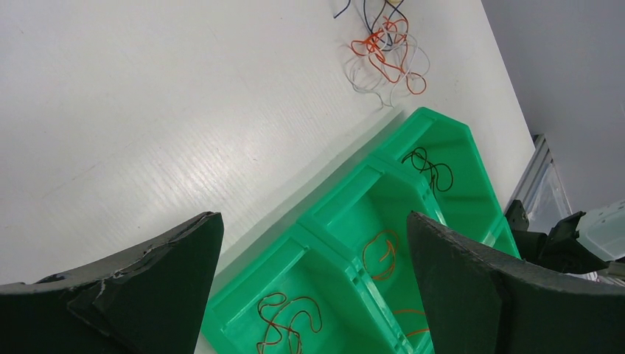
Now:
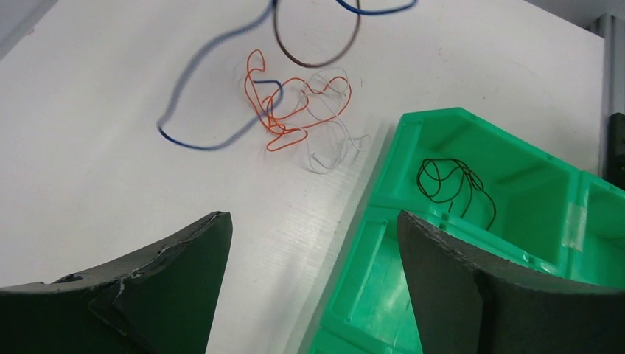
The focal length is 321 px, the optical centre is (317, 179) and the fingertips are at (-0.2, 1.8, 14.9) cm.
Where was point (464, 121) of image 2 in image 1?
[463, 137]
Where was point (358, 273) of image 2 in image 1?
[346, 198]
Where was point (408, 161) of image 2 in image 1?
[413, 141]
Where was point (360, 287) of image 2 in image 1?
[342, 210]
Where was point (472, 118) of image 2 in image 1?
[470, 138]
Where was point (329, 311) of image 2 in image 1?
[310, 215]
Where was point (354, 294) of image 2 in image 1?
[336, 212]
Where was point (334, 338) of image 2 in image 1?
[308, 233]
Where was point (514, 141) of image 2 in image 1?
[482, 171]
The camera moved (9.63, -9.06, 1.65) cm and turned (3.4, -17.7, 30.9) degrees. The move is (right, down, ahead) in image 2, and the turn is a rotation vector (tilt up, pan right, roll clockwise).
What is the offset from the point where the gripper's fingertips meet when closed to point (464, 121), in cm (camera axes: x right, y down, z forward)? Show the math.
Match in image 1: (463, 137)
Lens distortion: small
Without the rotation = (463, 137) rotated by (-3.4, 17.7, -30.9) degrees = (548, 38)
Parallax in x = 548 - 464 = 84 px
Pixels from centre = 548 - 317 = 231 px
Depth = (focal length · move right - pixels from centre · move ahead) / parallax = (321 · 9.63 - 231 · 1.65) / 84 = (3091.23 - 381.15) / 84 = 2710.08 / 84 = 32.3 cm
Right of the camera ≈ 15.0 cm
Down from the camera ≈ -5.9 cm
From the fingertips = (right, down, depth) - fingertips = (15.0, -5.9, 32.3) - (-0.2, 1.8, 14.9) = (15.2, -7.7, 17.4) cm
Between the fingers? no
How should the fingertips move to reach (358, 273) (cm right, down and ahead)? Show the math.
Match in image 1: (346, 198)
Lens distortion: small
Without the rotation = (346, 198) rotated by (-3.4, 17.7, -30.9) degrees = (459, 172)
Parallax in x = 459 - 358 = 101 px
Pixels from centre = 459 - 317 = 142 px
Depth = (focal length · move right - pixels from centre · move ahead) / parallax = (321 · 9.63 - 142 · 1.65) / 101 = (3091.23 - 234.3) / 101 = 2856.93 / 101 = 28.3 cm
Right of the camera = (x - centre x) · depth / focal length = (358 - 317) · 28.3 / 321 = 3.6 cm
Down from the camera = (y - centre y) · depth / focal length = (273 - 179) · 28.3 / 321 = 8.3 cm
From the fingertips = (right, down, depth) - fingertips = (3.6, 8.3, 28.3) - (-0.2, 1.8, 14.9) = (3.8, 6.5, 13.4) cm
Between the fingers? no
